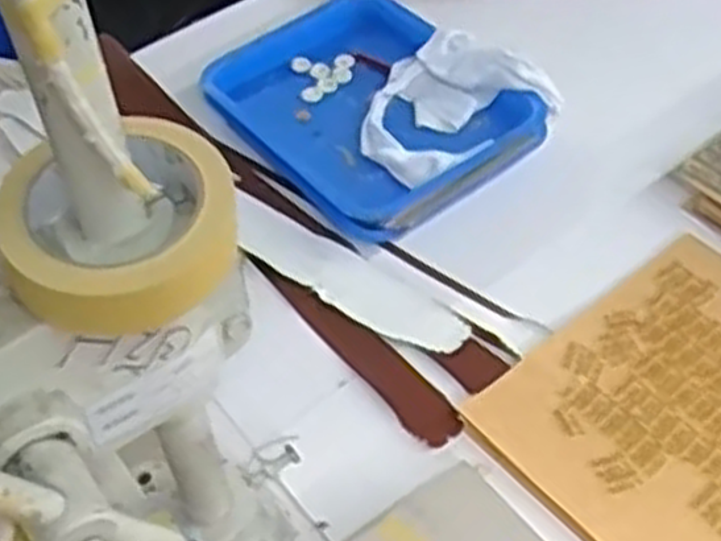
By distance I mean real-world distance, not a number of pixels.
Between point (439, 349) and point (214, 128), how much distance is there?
1.054 ft

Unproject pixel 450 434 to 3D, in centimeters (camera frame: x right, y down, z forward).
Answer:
(6.5, 12.0, 76.4)

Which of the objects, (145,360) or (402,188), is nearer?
(145,360)

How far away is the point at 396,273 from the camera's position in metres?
0.851

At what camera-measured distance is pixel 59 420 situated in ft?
1.545

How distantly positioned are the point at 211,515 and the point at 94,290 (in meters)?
0.275

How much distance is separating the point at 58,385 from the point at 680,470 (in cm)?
45.0

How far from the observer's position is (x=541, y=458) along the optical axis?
2.428 ft

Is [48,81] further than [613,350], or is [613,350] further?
[613,350]

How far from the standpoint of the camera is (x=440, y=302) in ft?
2.723

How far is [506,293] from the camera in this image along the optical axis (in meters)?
0.852

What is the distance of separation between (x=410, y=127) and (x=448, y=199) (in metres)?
0.092

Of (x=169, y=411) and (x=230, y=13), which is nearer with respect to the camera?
(x=169, y=411)

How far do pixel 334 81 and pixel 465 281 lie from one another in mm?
254

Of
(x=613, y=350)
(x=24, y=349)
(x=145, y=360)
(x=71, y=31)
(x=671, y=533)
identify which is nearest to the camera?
(x=71, y=31)

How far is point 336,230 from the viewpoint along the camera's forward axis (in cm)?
87.9

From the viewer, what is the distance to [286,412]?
2.573 ft

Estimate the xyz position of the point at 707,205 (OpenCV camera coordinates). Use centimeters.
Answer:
(29.3, -5.6, 89.3)

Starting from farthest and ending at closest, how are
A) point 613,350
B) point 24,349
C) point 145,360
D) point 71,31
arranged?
1. point 613,350
2. point 145,360
3. point 24,349
4. point 71,31

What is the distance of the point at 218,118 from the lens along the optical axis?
3.196ft

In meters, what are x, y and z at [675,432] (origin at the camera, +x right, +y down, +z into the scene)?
(0.224, 0.115, 0.752)

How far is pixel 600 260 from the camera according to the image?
34.33 inches

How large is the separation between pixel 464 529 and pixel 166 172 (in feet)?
1.020
